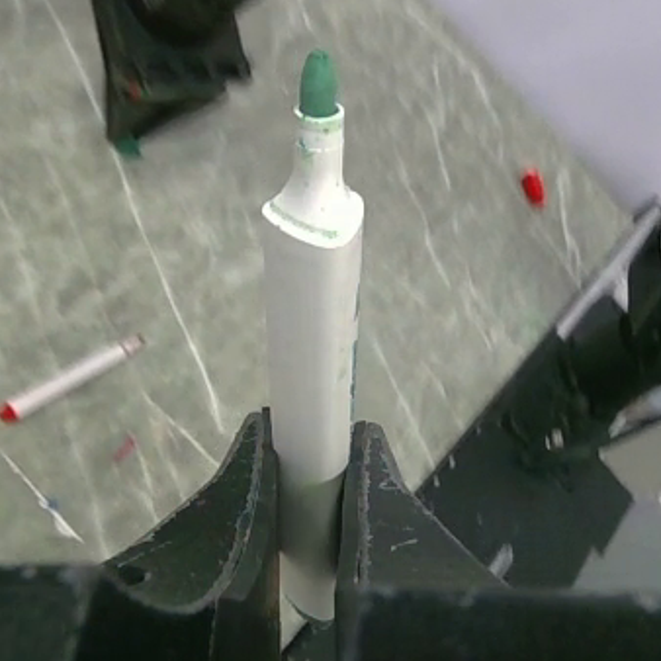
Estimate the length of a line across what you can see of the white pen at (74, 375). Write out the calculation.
True size ≈ 8.5 cm
Edges: (0, 418), (141, 338)
Size in the image = sqrt((141 - 0)^2 + (418 - 338)^2) = 162 px
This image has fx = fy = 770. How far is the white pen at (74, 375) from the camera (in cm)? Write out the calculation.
Distance from the camera = focal length * true size / size in the image = 770 * 8.5 / 162 = 40.4 cm
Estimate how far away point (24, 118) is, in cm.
46.0
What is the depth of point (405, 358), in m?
0.522
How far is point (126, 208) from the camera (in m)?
0.466
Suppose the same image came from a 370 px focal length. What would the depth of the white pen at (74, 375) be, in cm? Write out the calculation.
Distance from the camera = focal length * true size / size in the image = 370 * 8.5 / 162 = 19.4 cm
